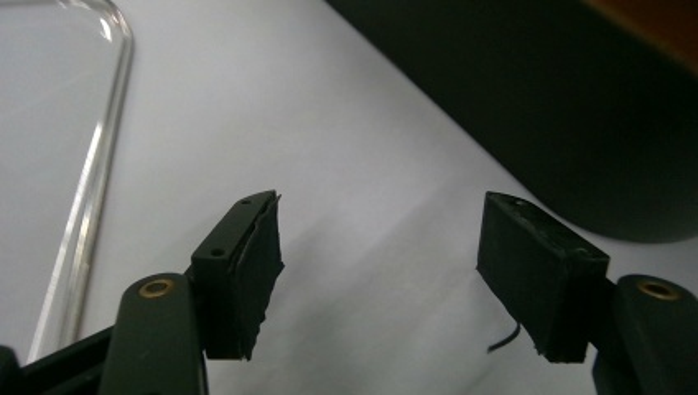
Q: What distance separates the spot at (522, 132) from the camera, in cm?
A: Approximately 11.0 centimetres.
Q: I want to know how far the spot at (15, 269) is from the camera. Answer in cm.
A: Approximately 12.3 centimetres.
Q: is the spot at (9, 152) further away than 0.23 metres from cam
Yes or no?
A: No.
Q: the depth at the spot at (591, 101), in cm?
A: Approximately 8.4 centimetres.
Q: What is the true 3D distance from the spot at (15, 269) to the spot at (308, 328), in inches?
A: Approximately 4.1 inches.
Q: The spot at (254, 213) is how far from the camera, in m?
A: Approximately 0.084 metres.
